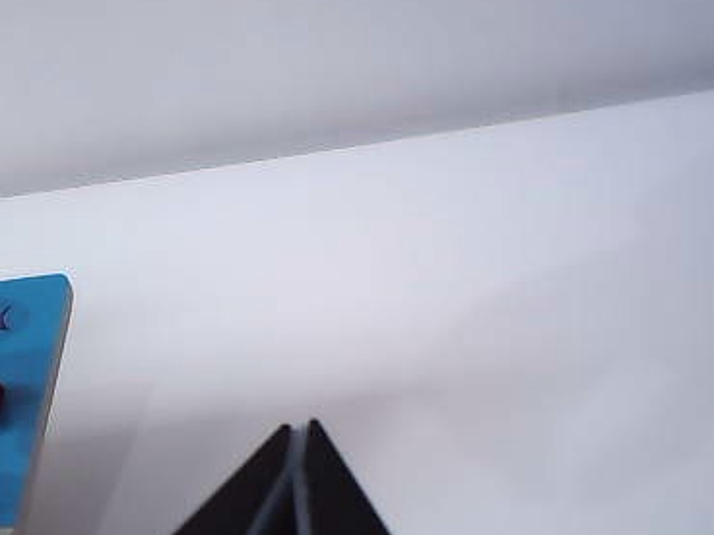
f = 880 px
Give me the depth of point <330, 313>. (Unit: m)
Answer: around 0.373 m
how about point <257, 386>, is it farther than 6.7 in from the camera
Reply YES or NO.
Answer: YES
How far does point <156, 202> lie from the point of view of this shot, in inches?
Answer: around 20.6 in
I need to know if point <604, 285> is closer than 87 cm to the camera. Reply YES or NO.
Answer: YES
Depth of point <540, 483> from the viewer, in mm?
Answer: around 263 mm
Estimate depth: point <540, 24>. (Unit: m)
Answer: around 0.533 m
